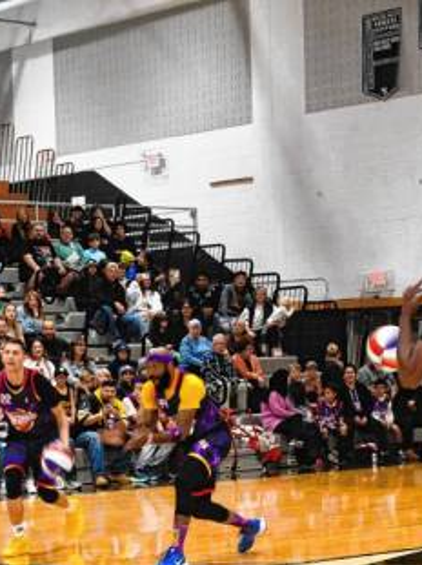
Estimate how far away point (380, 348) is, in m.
7.477
